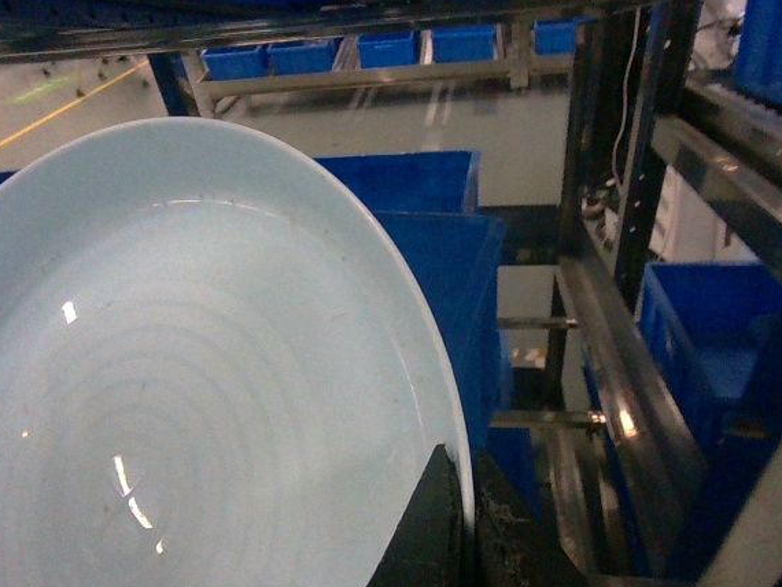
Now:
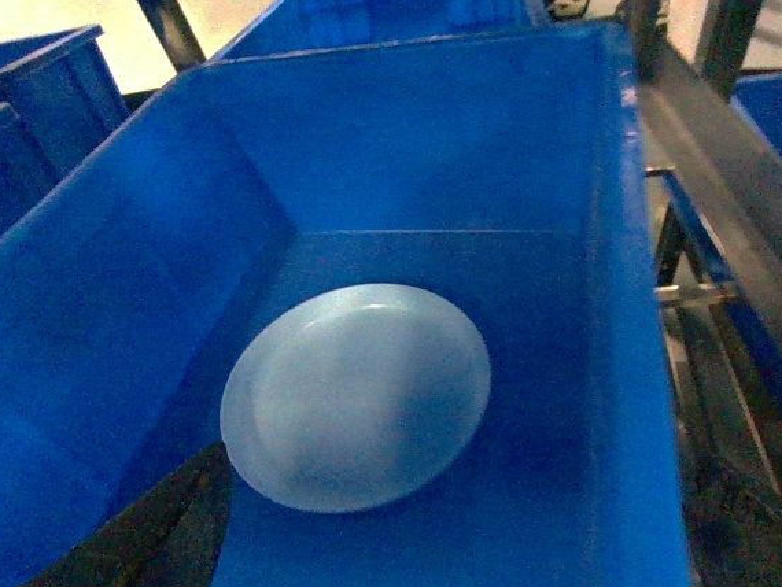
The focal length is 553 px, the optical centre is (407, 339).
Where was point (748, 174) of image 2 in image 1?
[626, 331]
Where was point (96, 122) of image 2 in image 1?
hidden
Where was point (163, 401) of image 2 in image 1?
hidden
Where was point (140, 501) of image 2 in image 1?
on the gripper
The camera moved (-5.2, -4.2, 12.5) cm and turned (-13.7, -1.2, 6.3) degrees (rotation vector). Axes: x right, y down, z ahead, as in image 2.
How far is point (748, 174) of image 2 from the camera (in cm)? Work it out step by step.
In image 1: (626, 331)
Lens distortion: small
Corrected for the turn = (626, 331) rotated by (13.7, 1.2, -6.3) degrees = (638, 169)
Disparity in x = 638 - 748 = -110 px
Pixels from centre = 638 - 407 = 231 px
Depth = (focal length * move right - pixels from centre * move ahead) / disparity = (553 * (-5.2) - 231 * 12.5) / (-110) = (-2875.6 - 2887.5) / (-110) = -5763.1 / (-110) = 52.4 cm
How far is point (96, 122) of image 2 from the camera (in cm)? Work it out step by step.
In image 1: hidden, so can't triangulate
Estimated depth: about 85.1 cm
